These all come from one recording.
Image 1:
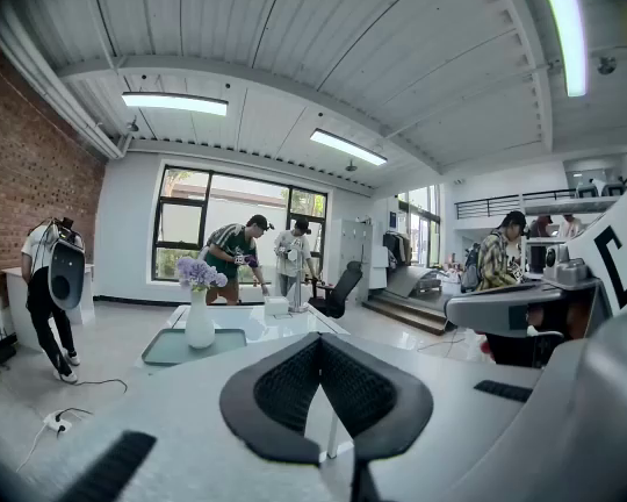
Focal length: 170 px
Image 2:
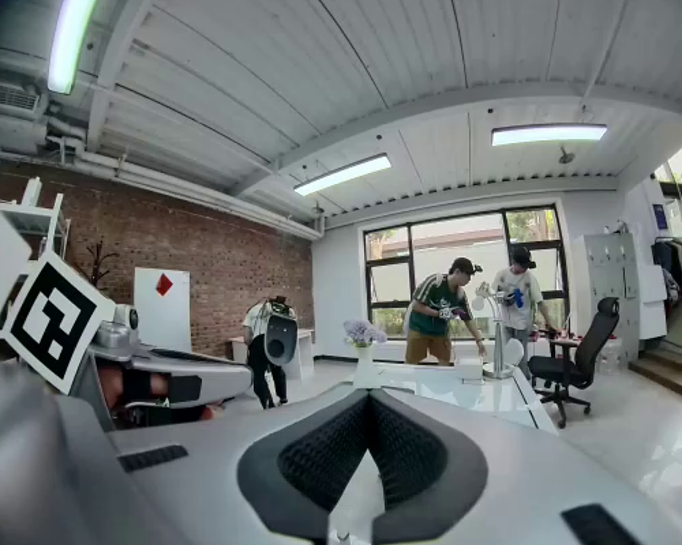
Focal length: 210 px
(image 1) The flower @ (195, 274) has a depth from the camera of 0.47 metres.
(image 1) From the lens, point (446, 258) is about 5.11 metres away.
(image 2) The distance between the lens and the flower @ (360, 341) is 0.65 metres.
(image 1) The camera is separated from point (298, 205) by 3.87 metres.
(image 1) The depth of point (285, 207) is 3.75 metres.
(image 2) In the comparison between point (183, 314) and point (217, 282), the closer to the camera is point (183, 314).
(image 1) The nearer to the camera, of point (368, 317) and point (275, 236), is point (368, 317).
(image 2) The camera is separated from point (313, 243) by 4.44 metres.
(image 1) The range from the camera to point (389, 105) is 1.57 metres.
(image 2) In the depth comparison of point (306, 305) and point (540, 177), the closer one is point (540, 177).
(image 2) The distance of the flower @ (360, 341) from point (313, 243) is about 3.94 metres.
